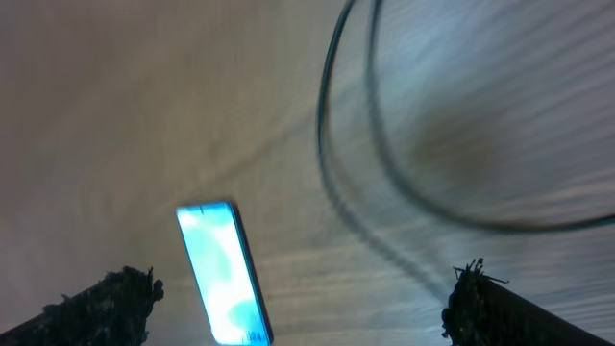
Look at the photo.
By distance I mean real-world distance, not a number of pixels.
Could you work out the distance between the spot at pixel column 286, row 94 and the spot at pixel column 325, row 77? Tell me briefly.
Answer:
About 1.4 in, straight-line.
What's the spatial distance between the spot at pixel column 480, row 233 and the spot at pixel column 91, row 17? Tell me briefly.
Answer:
That's roughly 16.8 in.
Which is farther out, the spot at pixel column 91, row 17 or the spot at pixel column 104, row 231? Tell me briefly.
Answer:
The spot at pixel column 104, row 231 is further.
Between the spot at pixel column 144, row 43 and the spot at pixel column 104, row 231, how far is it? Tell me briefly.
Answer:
Approximately 9.5 in.
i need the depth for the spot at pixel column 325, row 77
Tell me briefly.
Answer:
9.8 in, roughly.
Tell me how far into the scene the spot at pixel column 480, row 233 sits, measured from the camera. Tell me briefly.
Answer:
Roughly 9.0 in.
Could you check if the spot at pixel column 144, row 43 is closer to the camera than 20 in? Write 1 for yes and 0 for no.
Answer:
1
